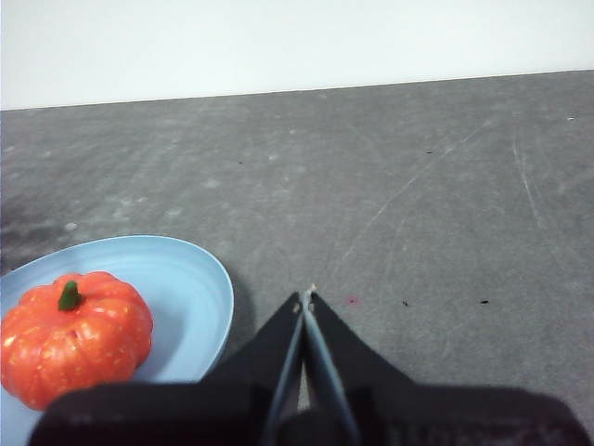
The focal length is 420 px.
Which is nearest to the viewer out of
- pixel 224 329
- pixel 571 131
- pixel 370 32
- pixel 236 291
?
pixel 224 329

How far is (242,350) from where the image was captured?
0.297 feet

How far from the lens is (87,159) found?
22.10 inches

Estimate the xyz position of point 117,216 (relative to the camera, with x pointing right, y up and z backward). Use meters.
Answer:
(-0.190, 0.005, -0.427)

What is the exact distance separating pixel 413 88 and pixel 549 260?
454mm

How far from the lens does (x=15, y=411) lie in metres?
0.241

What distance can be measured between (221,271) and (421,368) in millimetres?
149

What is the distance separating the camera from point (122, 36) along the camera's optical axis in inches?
28.35

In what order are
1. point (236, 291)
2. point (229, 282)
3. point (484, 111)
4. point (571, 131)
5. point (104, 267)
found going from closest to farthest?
point (229, 282) → point (236, 291) → point (104, 267) → point (571, 131) → point (484, 111)

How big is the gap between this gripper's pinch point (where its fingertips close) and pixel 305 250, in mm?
219

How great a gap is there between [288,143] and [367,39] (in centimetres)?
27.8

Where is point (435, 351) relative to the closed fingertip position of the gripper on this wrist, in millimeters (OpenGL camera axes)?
(80, -54, -123)

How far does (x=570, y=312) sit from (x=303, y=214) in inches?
8.86

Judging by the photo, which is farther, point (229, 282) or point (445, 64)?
point (445, 64)

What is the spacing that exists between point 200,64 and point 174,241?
50.1 cm

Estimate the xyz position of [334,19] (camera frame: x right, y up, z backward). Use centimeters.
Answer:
(4.9, 32.9, -68.2)

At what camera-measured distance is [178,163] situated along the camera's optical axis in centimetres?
52.6

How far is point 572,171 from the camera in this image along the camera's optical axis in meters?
0.420

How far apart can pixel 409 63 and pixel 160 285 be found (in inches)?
22.78

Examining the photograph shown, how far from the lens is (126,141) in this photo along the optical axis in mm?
603

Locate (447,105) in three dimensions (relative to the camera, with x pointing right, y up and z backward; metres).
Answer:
(0.209, 0.170, -0.613)

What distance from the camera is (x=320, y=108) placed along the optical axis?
653mm

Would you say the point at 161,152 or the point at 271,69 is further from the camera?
the point at 271,69

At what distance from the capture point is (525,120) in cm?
53.9

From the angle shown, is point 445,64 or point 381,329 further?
point 445,64

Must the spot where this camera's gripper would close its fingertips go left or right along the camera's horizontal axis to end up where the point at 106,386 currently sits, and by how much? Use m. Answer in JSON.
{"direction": "left", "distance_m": 0.026}

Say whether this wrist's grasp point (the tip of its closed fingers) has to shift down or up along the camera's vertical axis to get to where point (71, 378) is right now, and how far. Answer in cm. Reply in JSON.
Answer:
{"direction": "down", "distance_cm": 5.3}
